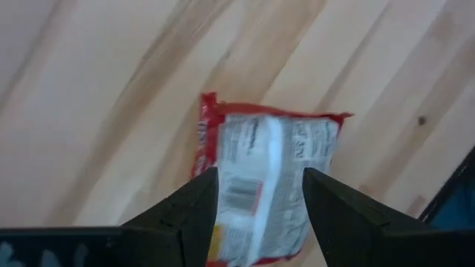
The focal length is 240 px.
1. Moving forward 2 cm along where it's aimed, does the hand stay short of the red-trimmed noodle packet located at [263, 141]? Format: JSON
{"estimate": true}
